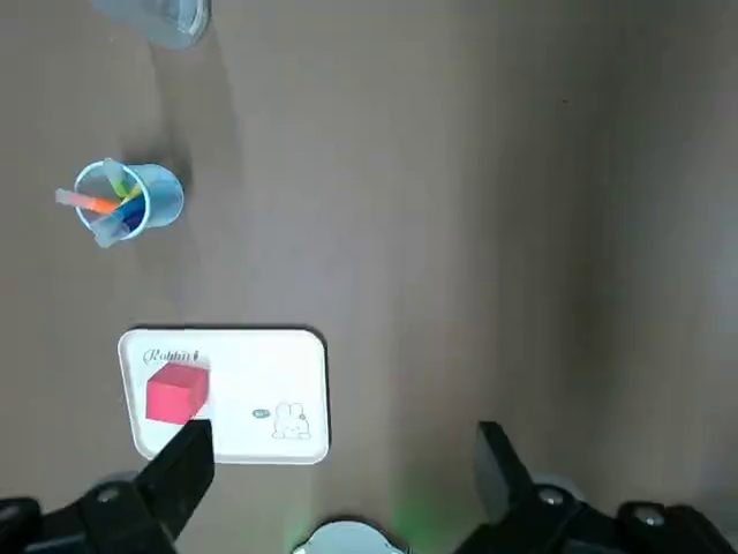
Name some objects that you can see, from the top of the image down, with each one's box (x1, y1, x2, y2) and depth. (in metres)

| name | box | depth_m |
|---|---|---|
| green marker | [103, 158, 128, 199] | 0.515 |
| light blue cup | [74, 160, 184, 240] | 0.552 |
| orange marker | [55, 189, 119, 215] | 0.520 |
| blue marker | [90, 195, 145, 248] | 0.503 |
| white rectangular tray | [119, 328, 330, 464] | 0.672 |
| pink cube | [146, 362, 209, 425] | 0.609 |

